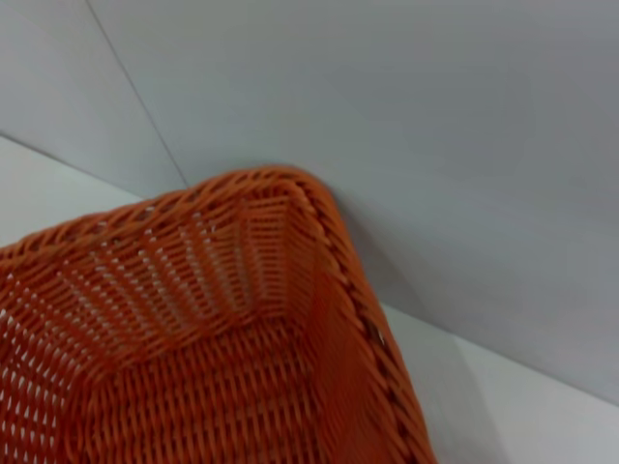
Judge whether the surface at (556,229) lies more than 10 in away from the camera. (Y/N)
N

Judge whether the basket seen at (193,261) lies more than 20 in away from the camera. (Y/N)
N

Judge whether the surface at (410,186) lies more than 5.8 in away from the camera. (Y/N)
Y

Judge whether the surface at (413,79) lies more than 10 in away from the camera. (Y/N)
N

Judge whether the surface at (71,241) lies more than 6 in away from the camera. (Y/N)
Y

